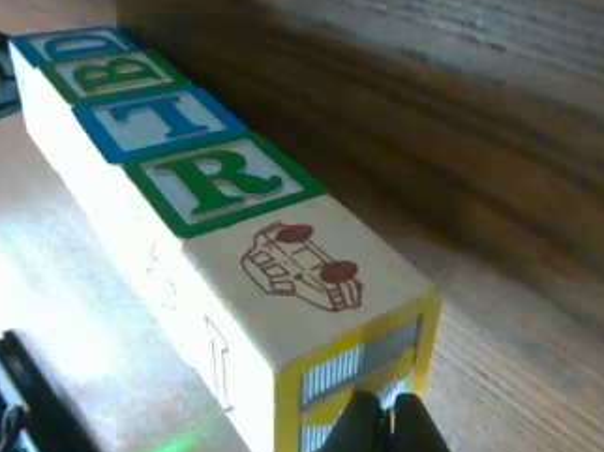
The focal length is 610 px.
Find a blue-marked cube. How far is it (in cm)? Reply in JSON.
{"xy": [137, 126], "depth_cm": 13.1}
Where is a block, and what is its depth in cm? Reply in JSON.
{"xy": [297, 312], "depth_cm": 8.8}
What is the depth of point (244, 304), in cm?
8.9
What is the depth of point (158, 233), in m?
0.11
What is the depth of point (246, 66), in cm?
14.6
